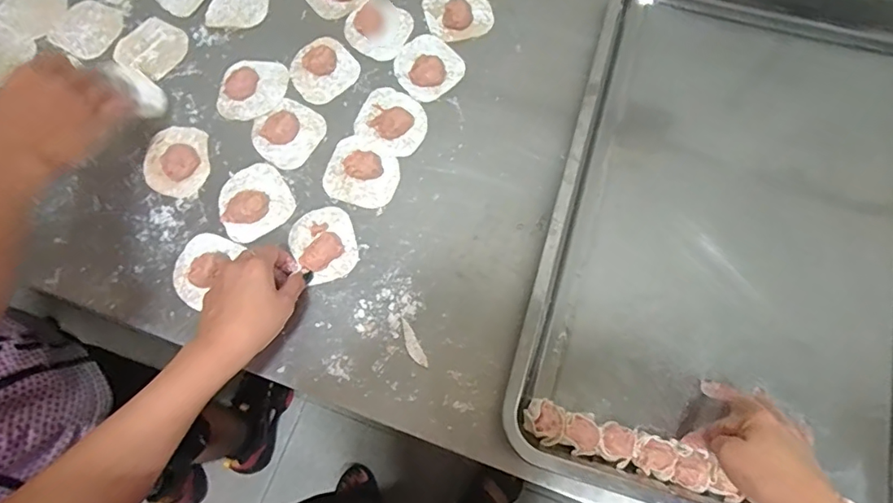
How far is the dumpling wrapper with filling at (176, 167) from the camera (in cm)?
56.3
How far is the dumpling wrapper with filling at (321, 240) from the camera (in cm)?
52.7
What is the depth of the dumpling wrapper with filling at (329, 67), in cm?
60.4
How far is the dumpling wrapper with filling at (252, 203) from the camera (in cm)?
54.4
